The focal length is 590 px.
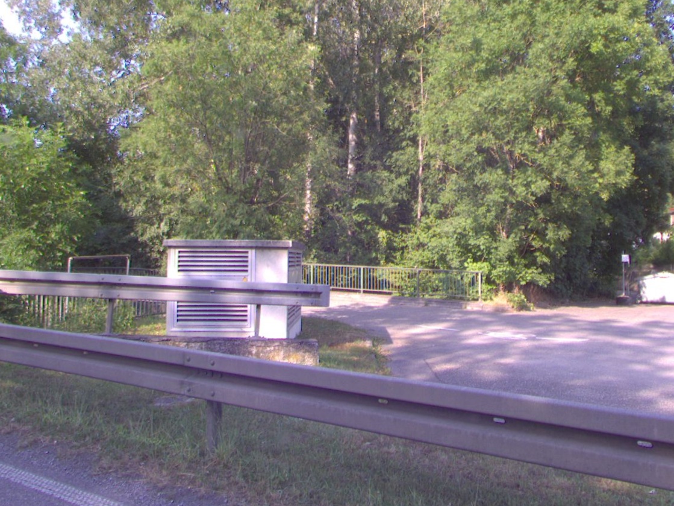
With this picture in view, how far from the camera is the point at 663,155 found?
22.6 metres

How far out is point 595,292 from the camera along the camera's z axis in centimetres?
2960

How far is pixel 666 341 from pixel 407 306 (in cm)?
882

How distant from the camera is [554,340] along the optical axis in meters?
13.5

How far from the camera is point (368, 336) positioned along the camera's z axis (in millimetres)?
12682

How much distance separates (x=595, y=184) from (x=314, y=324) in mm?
11998

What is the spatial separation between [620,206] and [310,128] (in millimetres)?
18814

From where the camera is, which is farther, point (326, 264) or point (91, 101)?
point (91, 101)

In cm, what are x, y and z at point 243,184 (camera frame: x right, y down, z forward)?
(-200, -144, 1289)

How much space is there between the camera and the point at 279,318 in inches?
395

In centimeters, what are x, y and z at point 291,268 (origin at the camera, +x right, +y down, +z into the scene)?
(-79, 26, 1056)

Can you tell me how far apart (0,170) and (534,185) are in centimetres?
1523

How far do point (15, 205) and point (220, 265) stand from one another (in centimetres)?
849

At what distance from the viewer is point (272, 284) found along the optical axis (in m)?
10.1

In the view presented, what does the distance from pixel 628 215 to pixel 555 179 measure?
8390 mm

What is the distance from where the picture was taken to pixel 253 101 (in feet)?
39.3

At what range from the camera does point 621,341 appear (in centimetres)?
1343

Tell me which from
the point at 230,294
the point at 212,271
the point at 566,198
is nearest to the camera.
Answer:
the point at 230,294

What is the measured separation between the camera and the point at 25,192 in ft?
50.5

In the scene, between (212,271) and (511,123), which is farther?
(511,123)

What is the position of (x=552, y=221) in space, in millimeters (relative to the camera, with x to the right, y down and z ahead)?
(7833, -1094, 21065)

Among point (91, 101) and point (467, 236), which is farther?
point (91, 101)

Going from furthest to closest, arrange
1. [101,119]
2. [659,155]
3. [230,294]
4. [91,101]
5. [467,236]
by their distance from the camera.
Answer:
[101,119] > [91,101] > [659,155] > [467,236] > [230,294]
